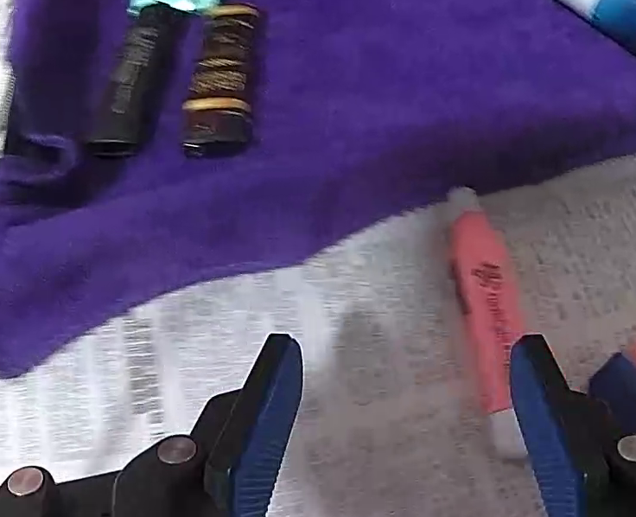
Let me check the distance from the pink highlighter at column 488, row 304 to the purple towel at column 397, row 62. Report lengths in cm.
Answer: 11.0 centimeters
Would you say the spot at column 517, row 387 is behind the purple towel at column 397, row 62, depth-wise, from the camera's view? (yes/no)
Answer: no
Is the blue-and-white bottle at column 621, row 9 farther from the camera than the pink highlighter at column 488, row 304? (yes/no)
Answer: yes
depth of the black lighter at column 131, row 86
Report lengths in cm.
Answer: Maybe 19.1 centimeters.
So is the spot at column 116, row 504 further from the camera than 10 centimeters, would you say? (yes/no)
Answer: no
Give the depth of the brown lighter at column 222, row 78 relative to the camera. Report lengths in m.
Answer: Estimated at 0.190 meters.
